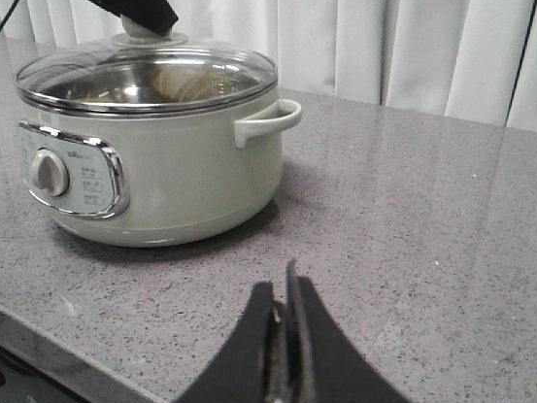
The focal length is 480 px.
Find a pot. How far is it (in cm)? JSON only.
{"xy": [151, 138], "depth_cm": 36.5}
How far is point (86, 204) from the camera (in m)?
0.38
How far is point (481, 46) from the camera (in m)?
0.70
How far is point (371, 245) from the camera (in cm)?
44.7
